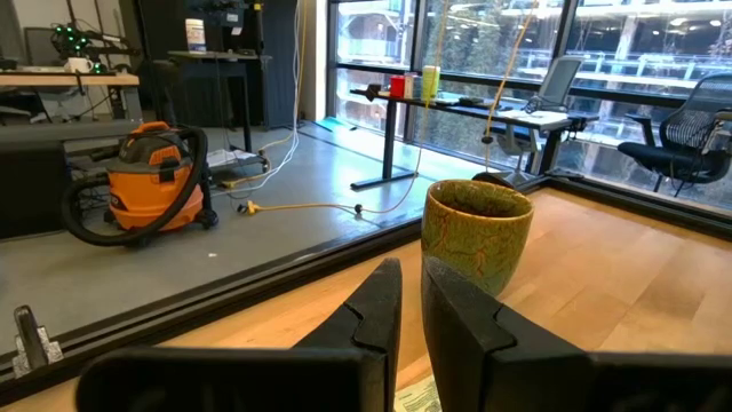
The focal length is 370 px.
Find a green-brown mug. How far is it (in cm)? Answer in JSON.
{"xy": [478, 219], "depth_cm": 31.3}
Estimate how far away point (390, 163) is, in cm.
352.0
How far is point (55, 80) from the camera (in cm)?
234.6
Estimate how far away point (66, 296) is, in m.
1.708
